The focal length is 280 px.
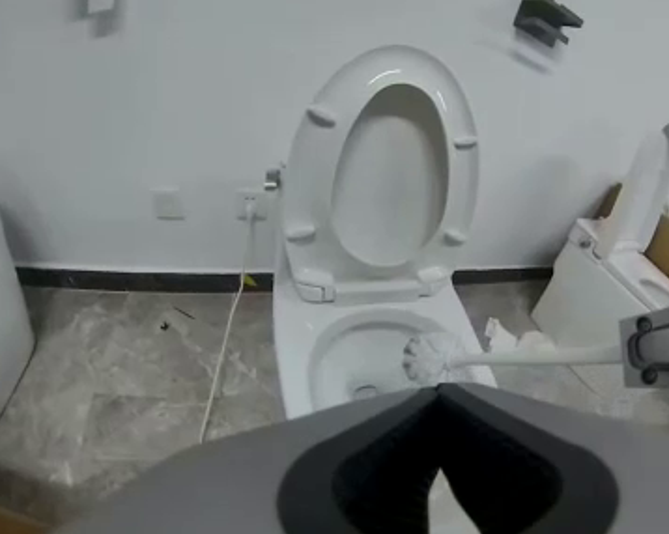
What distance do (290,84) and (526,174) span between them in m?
0.837

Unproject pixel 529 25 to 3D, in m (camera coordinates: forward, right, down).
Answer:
(0.471, 0.466, -0.658)

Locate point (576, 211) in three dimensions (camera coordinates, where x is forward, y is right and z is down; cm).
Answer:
(94.9, 108.0, -25.1)

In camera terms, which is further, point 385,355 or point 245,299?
point 245,299

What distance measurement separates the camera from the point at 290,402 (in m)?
0.392

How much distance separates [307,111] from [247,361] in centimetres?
72.4

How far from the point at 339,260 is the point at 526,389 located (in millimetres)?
822

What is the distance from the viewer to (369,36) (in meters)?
0.560

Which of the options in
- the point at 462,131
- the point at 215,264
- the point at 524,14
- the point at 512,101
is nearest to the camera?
the point at 462,131

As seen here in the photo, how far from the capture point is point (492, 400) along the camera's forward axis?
81 millimetres

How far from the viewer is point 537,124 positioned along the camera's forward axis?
0.698 meters

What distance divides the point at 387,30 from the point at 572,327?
45.68 inches

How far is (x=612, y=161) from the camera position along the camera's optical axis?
771mm

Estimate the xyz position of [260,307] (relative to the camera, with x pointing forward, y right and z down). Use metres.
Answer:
(1.015, -0.259, 0.139)

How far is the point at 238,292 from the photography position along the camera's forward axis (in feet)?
3.411

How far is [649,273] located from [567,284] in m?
0.349

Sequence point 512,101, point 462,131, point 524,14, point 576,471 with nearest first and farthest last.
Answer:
1. point 576,471
2. point 462,131
3. point 524,14
4. point 512,101

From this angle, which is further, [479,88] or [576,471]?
[479,88]

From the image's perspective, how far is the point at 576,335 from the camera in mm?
781

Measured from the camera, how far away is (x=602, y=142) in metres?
0.720

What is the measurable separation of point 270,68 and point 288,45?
0.069m

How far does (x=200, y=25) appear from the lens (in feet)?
1.735
